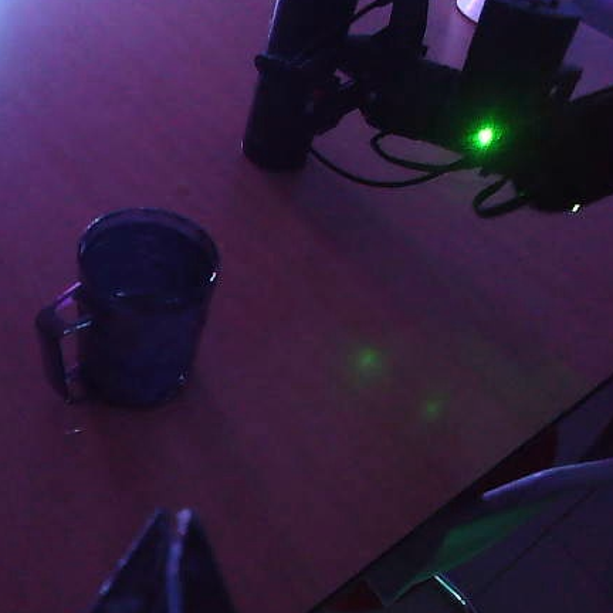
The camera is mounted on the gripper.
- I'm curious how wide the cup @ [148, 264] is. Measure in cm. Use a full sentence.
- To grasp the cup @ [148, 264], the gripper must open about 8.0 cm.
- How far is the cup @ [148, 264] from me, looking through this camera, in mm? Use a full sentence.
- The distance between the lens and the cup @ [148, 264] is 380 mm.
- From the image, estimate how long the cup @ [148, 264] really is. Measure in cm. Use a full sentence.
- The longest visible dimension of the cup @ [148, 264] is 12.2 cm.
